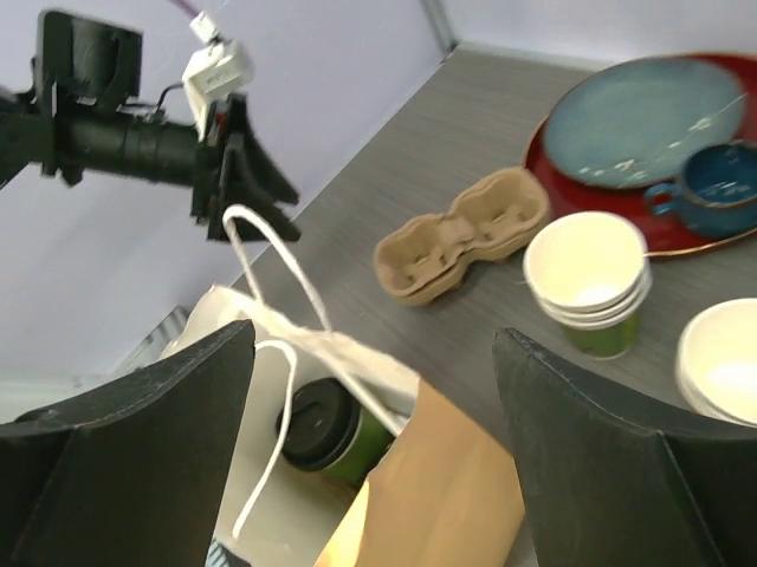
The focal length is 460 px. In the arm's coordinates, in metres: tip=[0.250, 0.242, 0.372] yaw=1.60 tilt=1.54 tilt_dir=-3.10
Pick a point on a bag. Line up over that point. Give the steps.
Bag: pixel (440, 504)
Where the gripper would land: (557, 525)
Gap right in the picture: about -0.035 m
Gap up in the picture: about -0.017 m (measured parallel to the ground, though from here the point appears above the landing spot)
Picture right, in the arm's axes = (cos(yaw), sin(yaw)) = (cos(1.60), sin(1.60)) = (-0.029, 1.000)
Picture up, in the arm's axes = (-sin(yaw), cos(yaw)) = (-1.000, -0.029)
Move = gap right * picture right + gap up * picture up = -0.035 * (-0.029, 1.000) + (-0.017) * (-1.000, -0.029) = (0.018, -0.035) m
New position = tip + move = (0.250, 0.242) + (0.018, -0.035) = (0.268, 0.207) m
Distance to move = sqrt(0.018^2 + (-0.035)^2) = 0.039 m
Lined up to begin with (within 0.02 m)? 0.039 >= 0.02, so no
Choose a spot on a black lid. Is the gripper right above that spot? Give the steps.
Black lid: pixel (311, 454)
Where the gripper would land: (557, 525)
Gap right in the picture: about -0.154 m
Gap up in the picture: about 0.040 m
Picture right, in the arm's axes = (cos(yaw), sin(yaw)) = (cos(1.60), sin(1.60)) = (-0.029, 1.000)
Picture up, in the arm's axes = (-sin(yaw), cos(yaw)) = (-1.000, -0.029)
Move = gap right * picture right + gap up * picture up = -0.154 * (-0.029, 1.000) + 0.040 * (-1.000, -0.029) = (-0.036, -0.155) m
New position = tip + move = (0.250, 0.242) + (-0.036, -0.155) = (0.214, 0.087) m
Distance to move = sqrt((-0.036)^2 + (-0.155)^2) = 0.159 m
Lined up (within 0.02 m)? 0.159 >= 0.02, so no
